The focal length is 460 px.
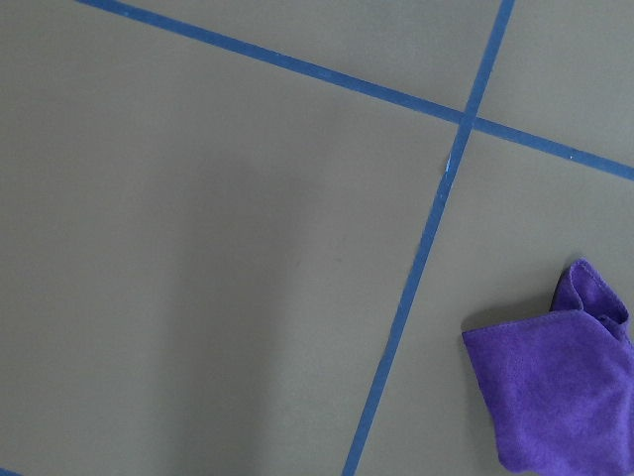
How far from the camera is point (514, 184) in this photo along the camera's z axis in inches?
14.51

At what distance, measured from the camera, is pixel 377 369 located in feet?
1.23

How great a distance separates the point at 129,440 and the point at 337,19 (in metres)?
0.38

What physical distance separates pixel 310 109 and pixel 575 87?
0.21m

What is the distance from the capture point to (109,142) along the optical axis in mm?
371

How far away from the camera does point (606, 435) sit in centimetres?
33.1

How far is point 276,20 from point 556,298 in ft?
1.04

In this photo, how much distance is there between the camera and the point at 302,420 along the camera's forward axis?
376 mm

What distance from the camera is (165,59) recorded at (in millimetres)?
369

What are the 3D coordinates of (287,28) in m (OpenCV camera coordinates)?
(-0.024, -0.167, 0.367)

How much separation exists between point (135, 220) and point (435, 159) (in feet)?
0.81

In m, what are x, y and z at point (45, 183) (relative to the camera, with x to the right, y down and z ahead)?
(-0.223, -0.043, 0.373)

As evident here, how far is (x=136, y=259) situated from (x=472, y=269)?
27.3 centimetres

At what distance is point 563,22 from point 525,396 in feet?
0.96

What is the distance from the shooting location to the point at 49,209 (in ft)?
1.22

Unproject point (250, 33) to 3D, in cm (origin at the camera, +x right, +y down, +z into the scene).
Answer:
(-5.5, -16.3, 36.7)

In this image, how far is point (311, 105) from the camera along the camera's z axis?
0.37m

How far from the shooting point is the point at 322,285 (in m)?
0.37
